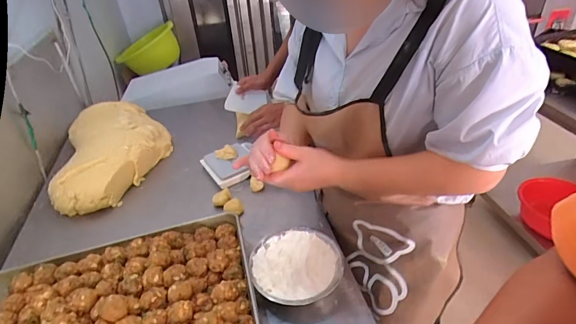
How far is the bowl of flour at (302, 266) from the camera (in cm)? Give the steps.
Opposite edges: (248, 266), (344, 266)
Actual span ≈ 20.3 cm
Span in the image = 344 - 248 = 96 px
Focal length ≈ 360 px
Depth = focal length · actual span / span in the image = 360 · 20.3 / 96 = 76.1 cm
